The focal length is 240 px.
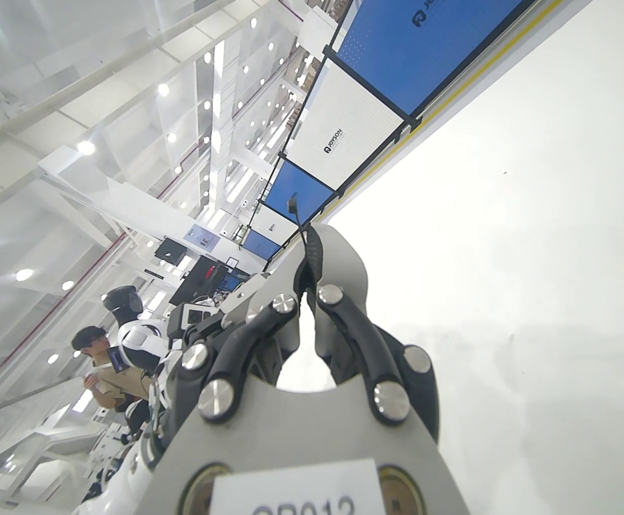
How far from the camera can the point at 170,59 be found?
15.474 feet

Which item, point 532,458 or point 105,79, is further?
point 105,79

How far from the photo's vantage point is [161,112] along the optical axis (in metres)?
5.39

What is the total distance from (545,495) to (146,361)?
6.057ft

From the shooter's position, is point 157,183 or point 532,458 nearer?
point 532,458

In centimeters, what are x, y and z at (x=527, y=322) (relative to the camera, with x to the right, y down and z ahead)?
(15.4, 4.5, 16.4)

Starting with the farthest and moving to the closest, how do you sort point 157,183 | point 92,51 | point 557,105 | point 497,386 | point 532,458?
1. point 157,183
2. point 92,51
3. point 557,105
4. point 497,386
5. point 532,458

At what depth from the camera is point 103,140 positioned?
181.94 inches

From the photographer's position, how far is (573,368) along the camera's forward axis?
0.13 m

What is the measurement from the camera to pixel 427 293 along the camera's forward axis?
0.842 ft

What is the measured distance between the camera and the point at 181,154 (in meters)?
6.37

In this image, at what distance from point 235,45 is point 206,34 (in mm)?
941

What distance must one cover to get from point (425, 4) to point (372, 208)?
2016 millimetres

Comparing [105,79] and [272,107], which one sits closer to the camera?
[105,79]

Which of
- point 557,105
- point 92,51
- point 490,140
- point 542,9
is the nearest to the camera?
point 557,105

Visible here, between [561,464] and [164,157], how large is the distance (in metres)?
7.95

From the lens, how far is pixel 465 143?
326 mm

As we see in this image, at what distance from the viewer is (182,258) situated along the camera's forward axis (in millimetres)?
5598

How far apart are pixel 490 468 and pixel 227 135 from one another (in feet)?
26.17

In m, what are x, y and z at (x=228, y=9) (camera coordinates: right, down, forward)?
(-2.127, -6.344, 5.306)

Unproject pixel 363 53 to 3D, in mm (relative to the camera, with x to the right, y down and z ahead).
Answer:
(448, -1746, 1811)

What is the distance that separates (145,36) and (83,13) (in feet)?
3.82

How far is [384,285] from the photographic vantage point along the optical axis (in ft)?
1.09
